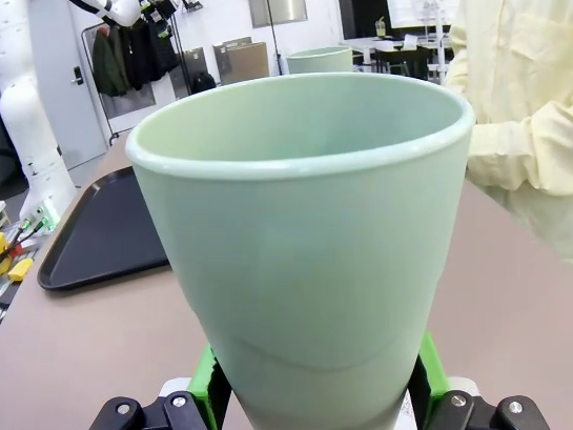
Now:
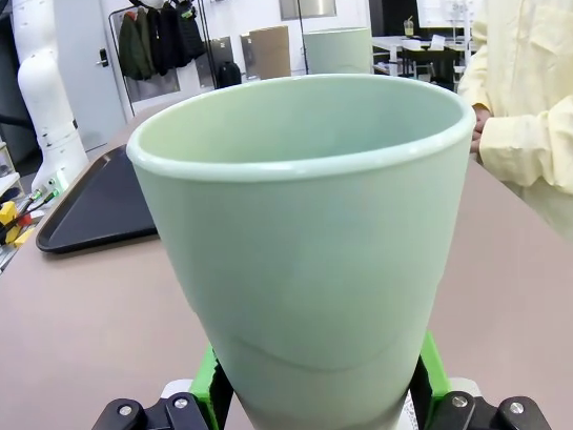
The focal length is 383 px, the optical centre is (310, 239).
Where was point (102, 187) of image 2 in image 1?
[97, 219]
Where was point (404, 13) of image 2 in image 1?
[375, 13]
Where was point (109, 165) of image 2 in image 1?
[100, 194]
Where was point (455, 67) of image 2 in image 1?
[429, 66]
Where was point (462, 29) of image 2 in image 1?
[433, 27]
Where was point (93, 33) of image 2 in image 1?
[66, 51]
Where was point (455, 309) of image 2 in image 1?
[460, 327]
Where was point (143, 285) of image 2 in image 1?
[157, 322]
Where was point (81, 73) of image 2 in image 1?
[56, 92]
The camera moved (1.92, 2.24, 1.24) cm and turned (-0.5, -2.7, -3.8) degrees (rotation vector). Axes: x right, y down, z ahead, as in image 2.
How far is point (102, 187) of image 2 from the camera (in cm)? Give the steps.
In image 1: (97, 219)
Lens distortion: too large to triangulate
Estimated depth ≈ 49.8 cm
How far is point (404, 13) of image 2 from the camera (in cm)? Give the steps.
In image 1: (375, 13)
Lens distortion: too large to triangulate
Estimated depth ≈ 387.3 cm
